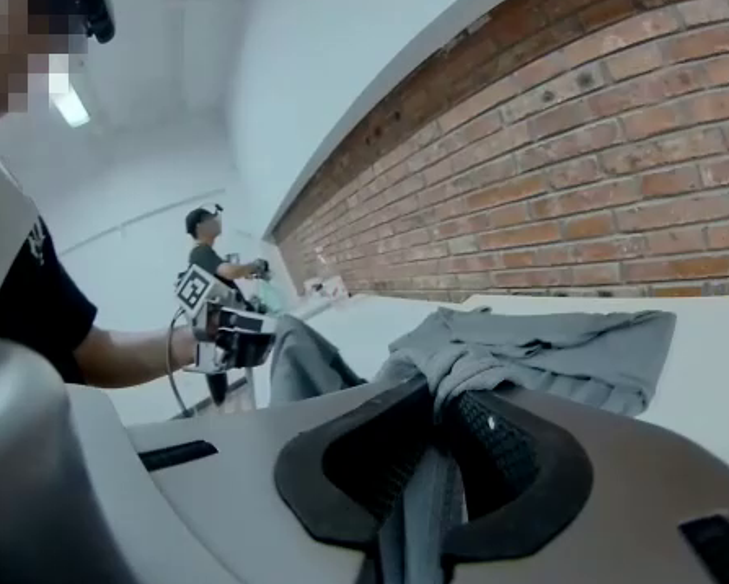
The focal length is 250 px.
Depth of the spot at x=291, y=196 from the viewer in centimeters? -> 158.3 centimetres
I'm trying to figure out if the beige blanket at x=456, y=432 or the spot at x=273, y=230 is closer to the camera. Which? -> no beige blanket visible
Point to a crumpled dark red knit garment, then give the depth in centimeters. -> not in the image
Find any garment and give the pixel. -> x=558, y=340
